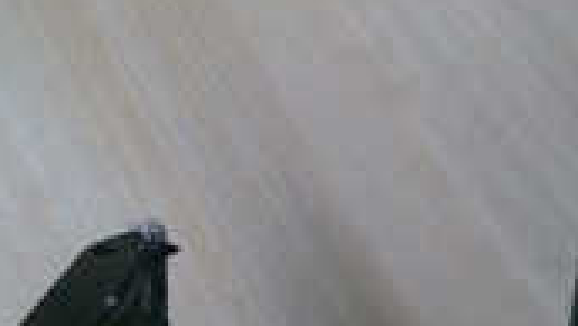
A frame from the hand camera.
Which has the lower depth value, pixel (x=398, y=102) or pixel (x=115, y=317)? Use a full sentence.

Between pixel (x=398, y=102) and pixel (x=115, y=317), the lens is nearest to pixel (x=115, y=317).

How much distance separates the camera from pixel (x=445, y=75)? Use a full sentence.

From the viewpoint of this photo, pixel (x=445, y=75) is 16.6cm away.

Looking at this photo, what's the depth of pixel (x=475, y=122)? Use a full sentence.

From where the picture was taken, pixel (x=475, y=122) is about 16.3cm away.

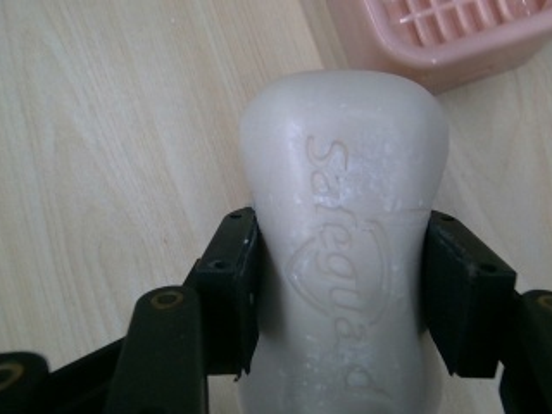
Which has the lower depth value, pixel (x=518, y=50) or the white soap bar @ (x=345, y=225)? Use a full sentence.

Between pixel (x=518, y=50) and the white soap bar @ (x=345, y=225), the lens is nearest to the white soap bar @ (x=345, y=225).

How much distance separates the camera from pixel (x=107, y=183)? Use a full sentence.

From the viewpoint of this photo, pixel (x=107, y=183) is 16.1cm away.

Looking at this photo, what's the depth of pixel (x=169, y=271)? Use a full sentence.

From where the picture was taken, pixel (x=169, y=271) is about 15.8cm away.

